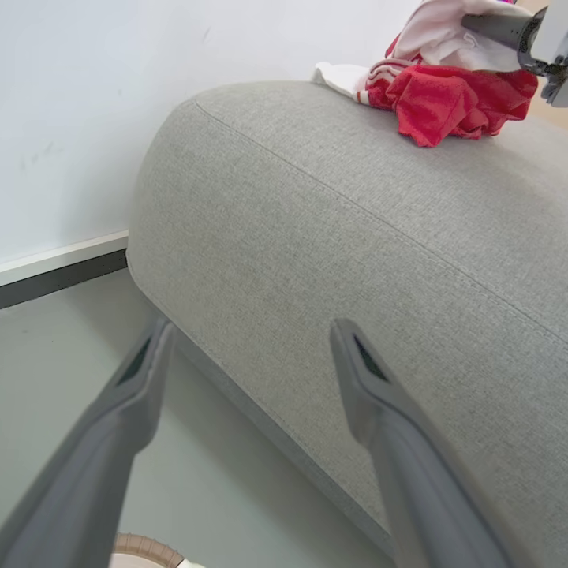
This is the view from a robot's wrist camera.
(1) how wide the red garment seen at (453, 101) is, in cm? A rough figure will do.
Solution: 6 cm
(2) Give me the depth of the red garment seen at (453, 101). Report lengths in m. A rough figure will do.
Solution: 0.33 m
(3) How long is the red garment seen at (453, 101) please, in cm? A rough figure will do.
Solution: 15 cm
